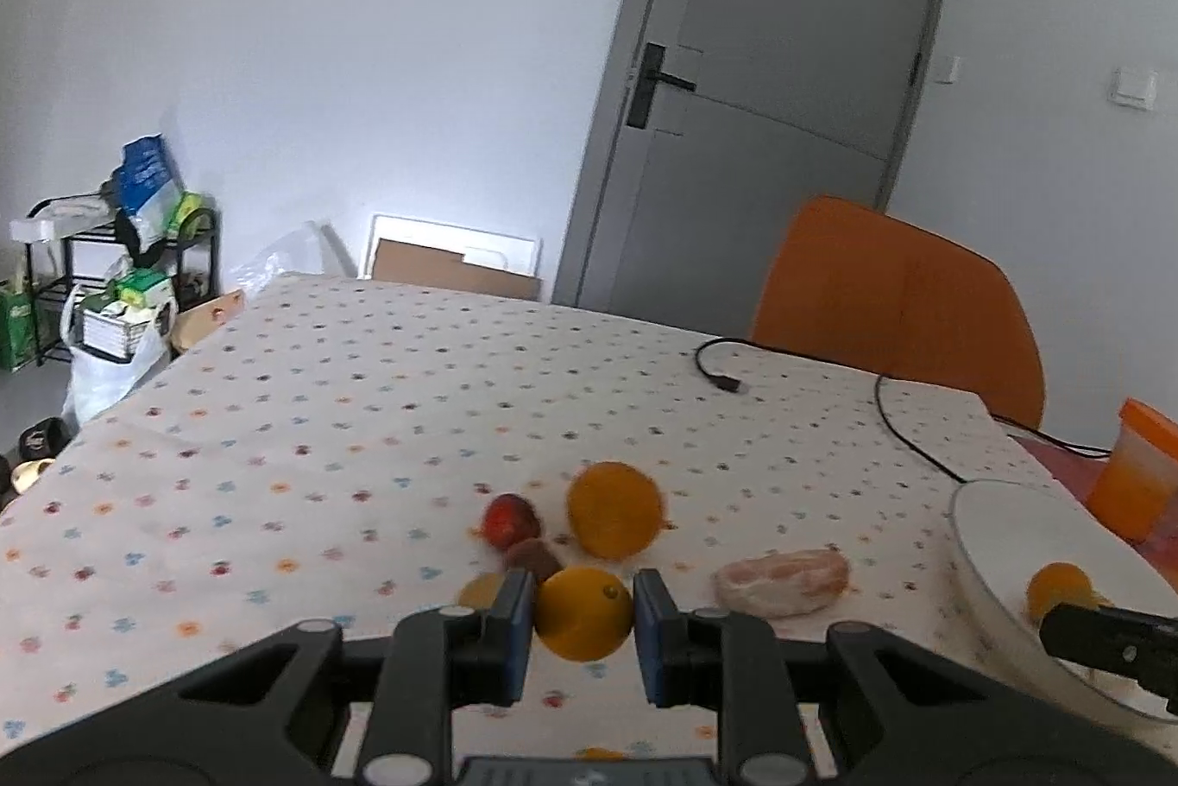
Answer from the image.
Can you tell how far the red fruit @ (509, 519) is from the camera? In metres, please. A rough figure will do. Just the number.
0.25
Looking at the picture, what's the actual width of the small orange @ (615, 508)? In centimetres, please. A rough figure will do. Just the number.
4
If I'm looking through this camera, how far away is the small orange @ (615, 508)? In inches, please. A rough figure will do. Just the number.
10
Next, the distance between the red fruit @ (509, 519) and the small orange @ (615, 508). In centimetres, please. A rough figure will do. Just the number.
4
